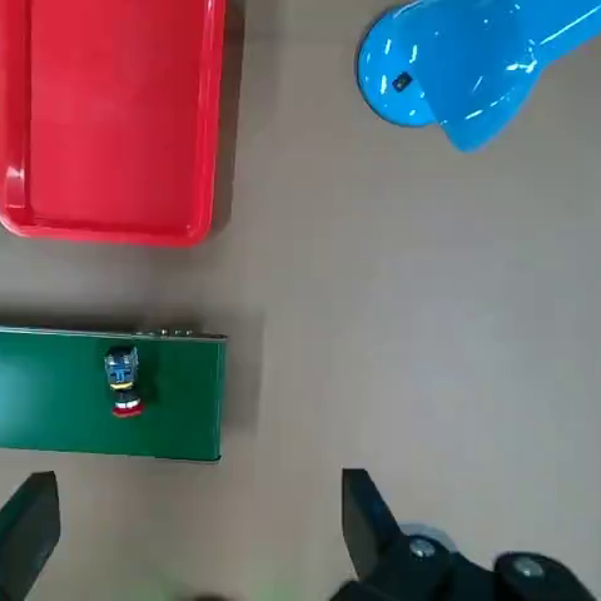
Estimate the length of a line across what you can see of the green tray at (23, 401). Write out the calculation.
True span ≈ 15.1 cm
Edge pixels: (21, 447), (27, 328)
Span in the image = √((27 − 21)² + (447 − 328)²) = 119 px
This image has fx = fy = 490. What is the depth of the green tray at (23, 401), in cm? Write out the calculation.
Distance from the camera = focal length × true span / span in the image = 490 × 15.1 / 119 = 62.2 cm
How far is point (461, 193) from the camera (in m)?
0.613
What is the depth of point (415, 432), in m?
0.668
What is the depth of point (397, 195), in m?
0.614
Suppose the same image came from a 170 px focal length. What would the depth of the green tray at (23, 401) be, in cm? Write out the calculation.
Distance from the camera = focal length × true span / span in the image = 170 × 15.1 / 119 = 21.6 cm
